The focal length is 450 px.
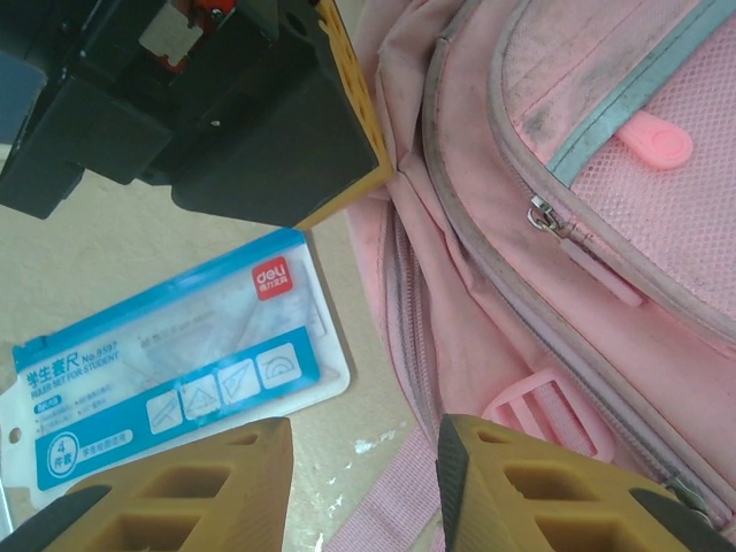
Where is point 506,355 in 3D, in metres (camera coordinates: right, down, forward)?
(0.048, 0.028, 0.153)

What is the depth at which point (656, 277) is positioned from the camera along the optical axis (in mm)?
126

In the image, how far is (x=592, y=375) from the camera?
134mm

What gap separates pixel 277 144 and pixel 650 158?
10.8 centimetres

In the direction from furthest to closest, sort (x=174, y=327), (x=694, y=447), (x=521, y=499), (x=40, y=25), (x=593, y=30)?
1. (x=174, y=327)
2. (x=593, y=30)
3. (x=694, y=447)
4. (x=40, y=25)
5. (x=521, y=499)

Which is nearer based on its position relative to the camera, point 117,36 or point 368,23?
point 117,36

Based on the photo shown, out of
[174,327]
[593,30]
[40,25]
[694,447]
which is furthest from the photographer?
[174,327]

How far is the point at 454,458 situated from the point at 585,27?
14.2 cm

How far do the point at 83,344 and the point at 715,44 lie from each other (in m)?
0.293

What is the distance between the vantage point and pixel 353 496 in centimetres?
18.9

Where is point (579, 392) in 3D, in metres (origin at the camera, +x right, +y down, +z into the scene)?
(0.067, 0.037, 0.141)

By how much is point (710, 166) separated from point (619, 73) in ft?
0.127

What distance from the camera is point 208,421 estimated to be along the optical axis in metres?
0.207

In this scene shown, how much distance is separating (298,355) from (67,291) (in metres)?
0.147

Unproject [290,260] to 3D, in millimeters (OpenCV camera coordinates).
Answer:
(-36, -6, 219)

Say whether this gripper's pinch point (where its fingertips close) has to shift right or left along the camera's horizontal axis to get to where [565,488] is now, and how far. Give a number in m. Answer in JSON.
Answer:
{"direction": "right", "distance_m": 0.030}

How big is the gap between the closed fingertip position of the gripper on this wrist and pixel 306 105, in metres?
0.074

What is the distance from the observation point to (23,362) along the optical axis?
9.59 inches

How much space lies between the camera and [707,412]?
0.117 metres

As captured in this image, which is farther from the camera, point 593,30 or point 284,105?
point 593,30

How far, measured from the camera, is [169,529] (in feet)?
0.195

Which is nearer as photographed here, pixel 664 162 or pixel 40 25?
pixel 40 25

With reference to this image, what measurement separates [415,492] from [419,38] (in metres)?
0.179

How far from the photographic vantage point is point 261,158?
11.3 centimetres

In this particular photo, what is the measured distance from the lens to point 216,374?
0.212 metres

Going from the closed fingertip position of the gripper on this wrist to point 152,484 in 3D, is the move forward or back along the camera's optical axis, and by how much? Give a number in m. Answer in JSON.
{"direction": "back", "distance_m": 0.028}

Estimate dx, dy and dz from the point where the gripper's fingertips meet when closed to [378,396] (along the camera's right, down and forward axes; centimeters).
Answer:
(0.5, 1.9, 10.2)
